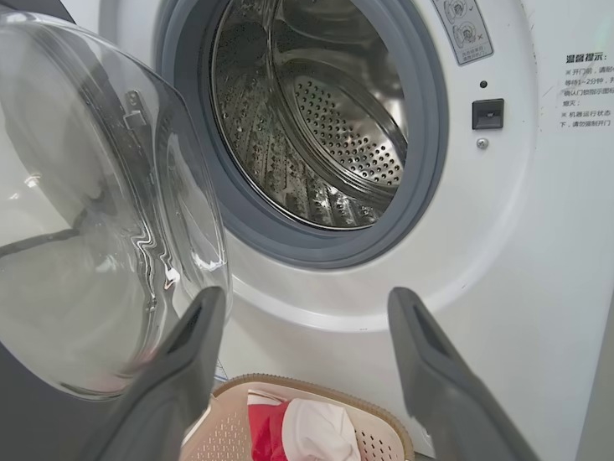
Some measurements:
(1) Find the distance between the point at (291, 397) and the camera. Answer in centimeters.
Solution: 48 centimeters
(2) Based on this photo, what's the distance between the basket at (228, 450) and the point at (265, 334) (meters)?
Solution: 0.15 meters
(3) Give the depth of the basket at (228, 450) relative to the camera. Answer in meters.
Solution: 0.51 meters
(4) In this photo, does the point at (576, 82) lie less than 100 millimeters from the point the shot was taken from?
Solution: No
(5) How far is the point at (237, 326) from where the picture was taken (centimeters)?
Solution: 56 centimeters
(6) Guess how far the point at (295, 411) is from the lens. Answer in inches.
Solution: 18 inches
